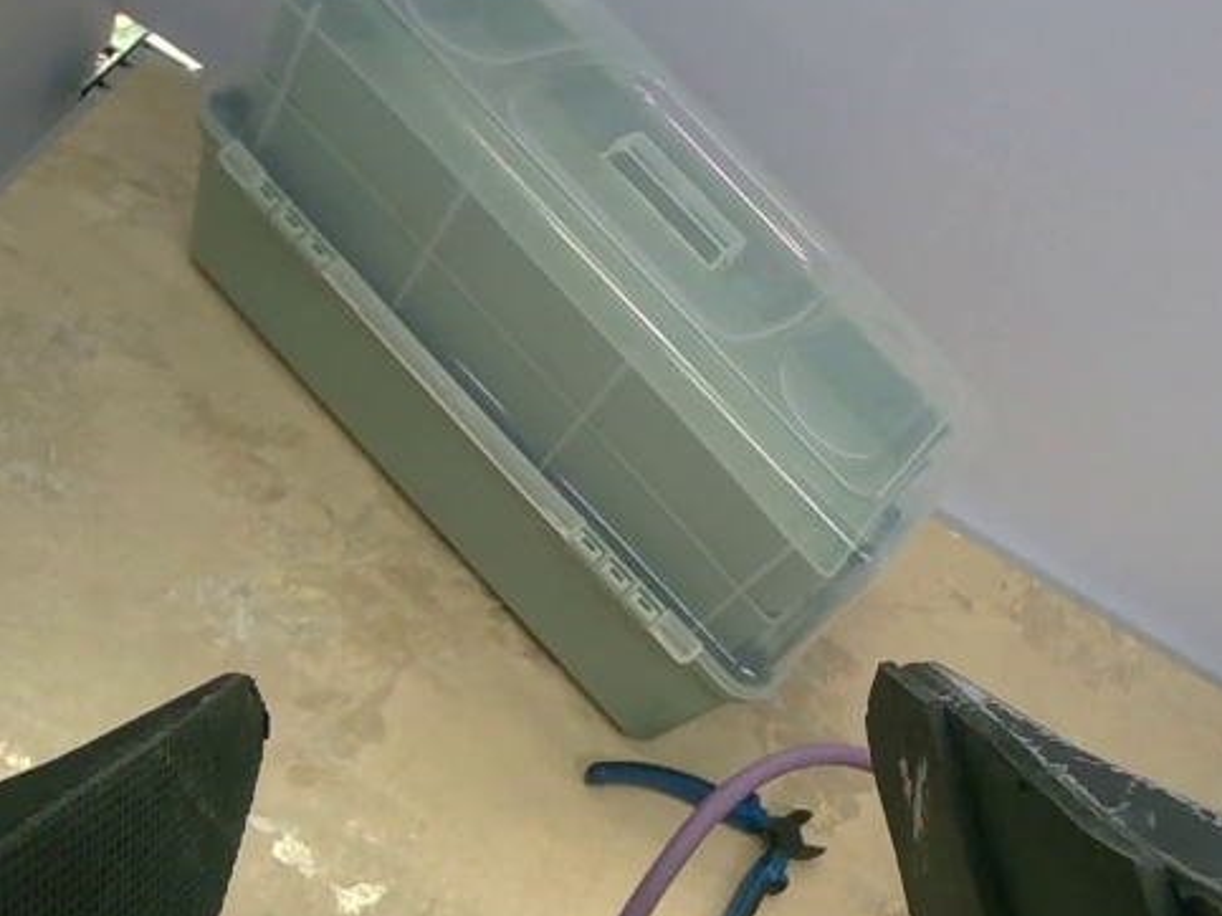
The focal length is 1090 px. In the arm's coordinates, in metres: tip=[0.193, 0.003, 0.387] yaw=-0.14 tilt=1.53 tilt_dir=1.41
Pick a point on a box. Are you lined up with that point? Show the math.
Box: at (613, 330)
Spot straight below the gripper: below the picture
Gap right in the picture ≈ 0.094 m
Gap up in the picture ≈ 0.293 m
Picture right, in the arm's axes = (cos(yaw), sin(yaw)) = (cos(-0.14), sin(-0.14)) = (0.990, -0.140)
Picture up, in the arm's axes = (-sin(yaw), cos(yaw)) = (0.140, 0.990)
Move = gap right × picture right + gap up × picture up = 0.094 × (0.990, -0.140) + 0.293 × (0.140, 0.990) = (0.134, 0.277) m
Goal = tip + move = (0.193, 0.003) + (0.134, 0.277) = (0.327, 0.280) m
Length of the move = √(0.134² + 0.277²) = 0.308 m
Lined up (within 0.02 m)? 0.308 ≥ 0.02, so no
